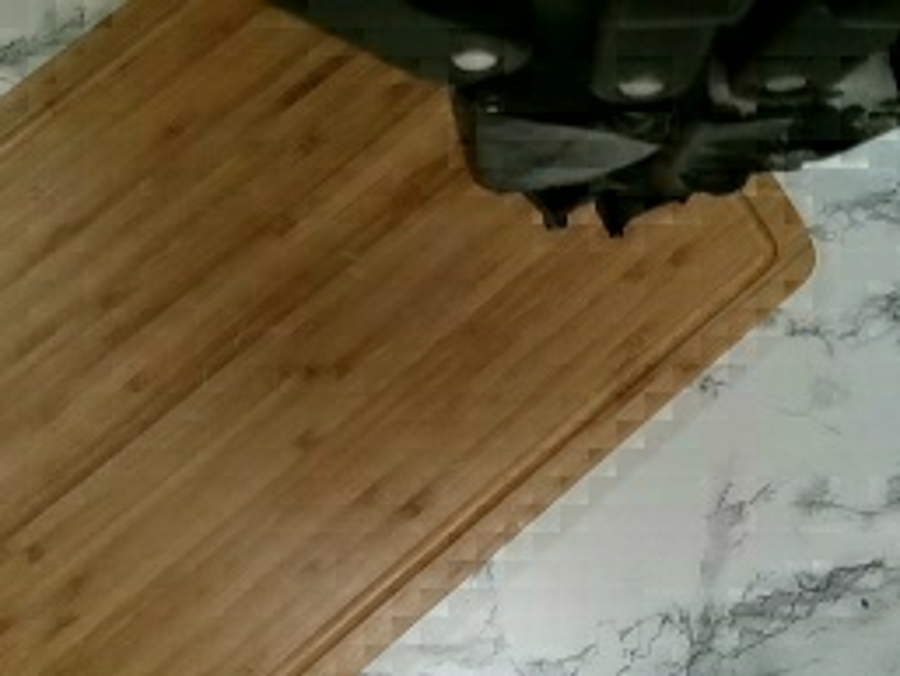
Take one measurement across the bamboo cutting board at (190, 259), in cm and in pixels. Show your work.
Real size: about 29.1 cm
Edges: (31, 78), (463, 569)
Size in the image = sqrt((463 - 31)^2 + (569 - 78)^2) = 654 px
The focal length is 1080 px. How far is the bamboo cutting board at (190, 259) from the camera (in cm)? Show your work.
Distance from the camera = focal length * real size / size in the image = 1080 * 29.1 / 654 = 48.1 cm
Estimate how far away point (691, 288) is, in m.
0.469
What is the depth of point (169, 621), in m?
0.445
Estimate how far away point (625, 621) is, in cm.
45.6
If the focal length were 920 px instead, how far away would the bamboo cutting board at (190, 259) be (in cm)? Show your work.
Distance from the camera = focal length * real size / size in the image = 920 * 29.1 / 654 = 40.9 cm
